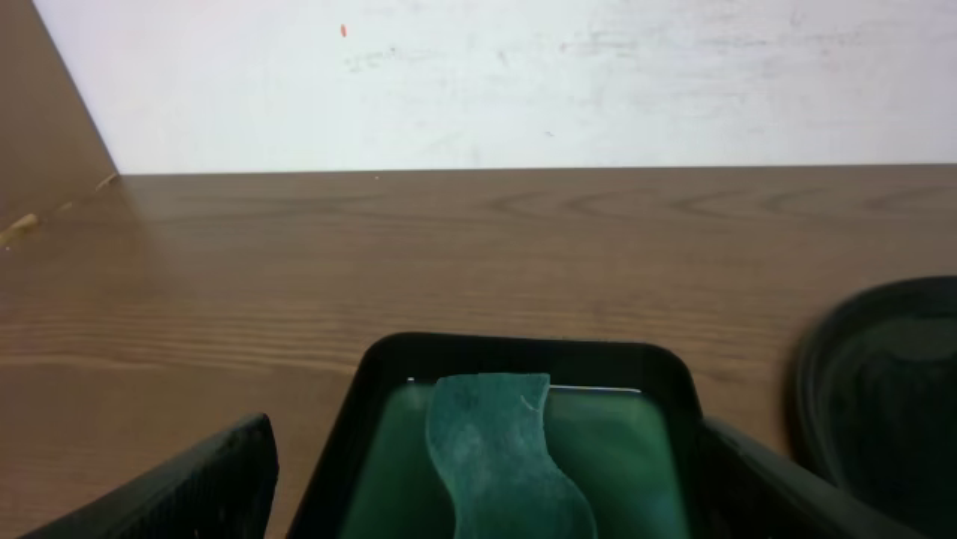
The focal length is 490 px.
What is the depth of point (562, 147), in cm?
59.4
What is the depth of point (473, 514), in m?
0.223
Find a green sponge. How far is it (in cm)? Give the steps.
Pixel: (516, 499)
Endpoints: (442, 481), (547, 449)
Size in pixels = sqrt((547 - 442)^2 + (481 - 449)^2) = 110 px
Real size: about 5.5 cm
Depth = focal length * real size / size in pixels = 490 * 5.5 / 110 = 24.5 cm
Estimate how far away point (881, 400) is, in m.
0.287
